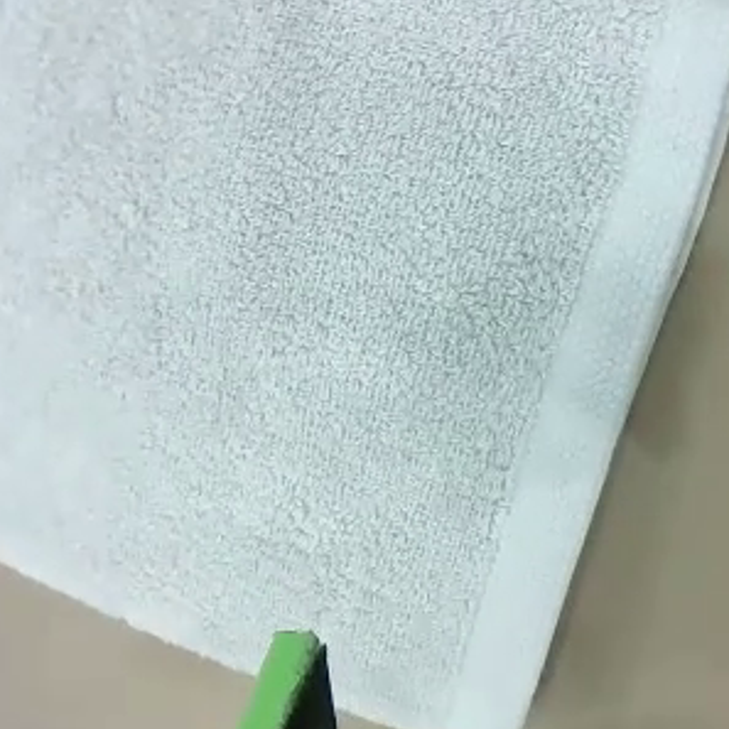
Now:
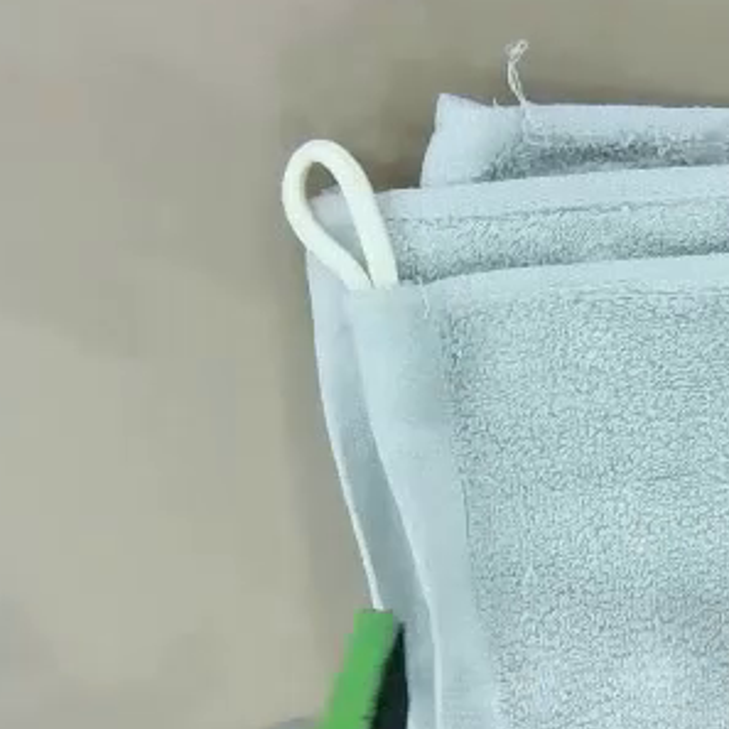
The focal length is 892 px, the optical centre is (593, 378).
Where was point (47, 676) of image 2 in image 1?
out of view
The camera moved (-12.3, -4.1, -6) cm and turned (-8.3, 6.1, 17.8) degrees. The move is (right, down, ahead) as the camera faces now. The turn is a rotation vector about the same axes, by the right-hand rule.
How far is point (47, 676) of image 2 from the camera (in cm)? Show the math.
Same point in image 1: out of view, so can't triangulate
Depth by eye: about 23.4 cm
